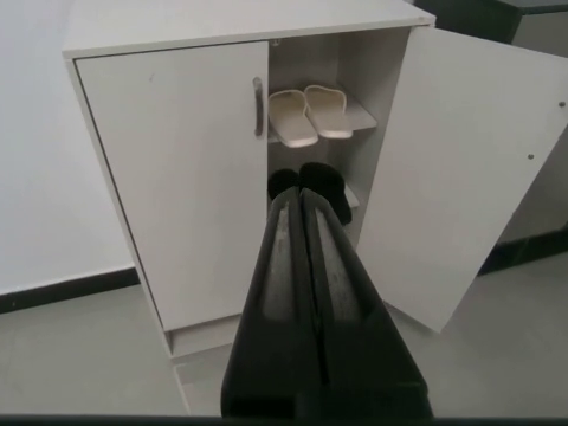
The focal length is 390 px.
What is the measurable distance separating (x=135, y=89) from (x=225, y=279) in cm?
39.1

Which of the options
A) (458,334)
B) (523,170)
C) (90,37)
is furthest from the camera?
(458,334)

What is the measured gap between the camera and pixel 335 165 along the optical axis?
861 millimetres

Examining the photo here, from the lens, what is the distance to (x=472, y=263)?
0.653 metres

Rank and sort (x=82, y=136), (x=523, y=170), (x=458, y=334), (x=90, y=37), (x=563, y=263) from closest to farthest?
1. (x=90, y=37)
2. (x=523, y=170)
3. (x=82, y=136)
4. (x=458, y=334)
5. (x=563, y=263)

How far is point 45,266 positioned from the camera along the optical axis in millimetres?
866

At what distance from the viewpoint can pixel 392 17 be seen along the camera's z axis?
49.3 centimetres

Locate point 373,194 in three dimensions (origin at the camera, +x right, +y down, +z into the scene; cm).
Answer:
(15.7, -3.2, 70.6)

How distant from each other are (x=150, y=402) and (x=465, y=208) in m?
0.706

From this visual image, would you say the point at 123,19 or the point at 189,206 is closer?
the point at 123,19

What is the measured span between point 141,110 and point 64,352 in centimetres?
67.9

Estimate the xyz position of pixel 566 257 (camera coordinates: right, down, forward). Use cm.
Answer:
(81.6, 12.9, 115.7)

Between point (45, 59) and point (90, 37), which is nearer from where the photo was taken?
point (90, 37)

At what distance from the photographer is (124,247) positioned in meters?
0.905

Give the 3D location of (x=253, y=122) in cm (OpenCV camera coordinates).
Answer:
(-4.2, -12.0, 51.7)

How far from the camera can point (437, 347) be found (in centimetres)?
92.6

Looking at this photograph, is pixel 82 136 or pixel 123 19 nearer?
pixel 123 19

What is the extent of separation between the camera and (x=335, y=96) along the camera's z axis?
0.672m

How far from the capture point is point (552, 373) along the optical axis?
0.907 m

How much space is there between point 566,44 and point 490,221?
30.9 cm

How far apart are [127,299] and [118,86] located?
67.7 centimetres

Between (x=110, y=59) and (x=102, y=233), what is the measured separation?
0.552 metres

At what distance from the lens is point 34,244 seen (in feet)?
2.678
